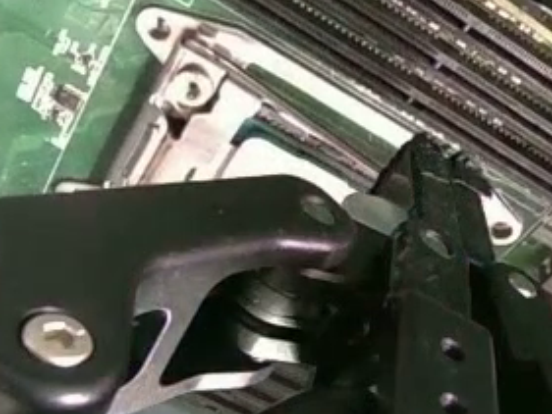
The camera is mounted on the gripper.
<question>Which one is more in the foreground, the surface at (207,69) or the surface at (446,367)?
(A) the surface at (207,69)
(B) the surface at (446,367)</question>
<answer>B</answer>
<question>Where along the depth axis is the surface at (332,252), counting from the camera?
(A) 10.7 cm
(B) 5.8 cm
(C) 1.7 cm
(D) 3.2 cm</question>
<answer>A</answer>
<question>Straight-line distance, the surface at (446,367) to the surface at (240,379)?
(A) 3.4 cm
(B) 6.2 cm</question>
<answer>A</answer>
<question>Is the surface at (319,287) nearer the camera than the surface at (411,93) is?
(A) Yes
(B) No</question>
<answer>A</answer>
<question>Work out how far the surface at (411,93) is from the surface at (332,252).
(A) 7.2 cm
(B) 12.0 cm</question>
<answer>A</answer>
<question>depth check: the surface at (240,379) beyond the surface at (197,63)?
(A) No
(B) Yes</question>
<answer>A</answer>
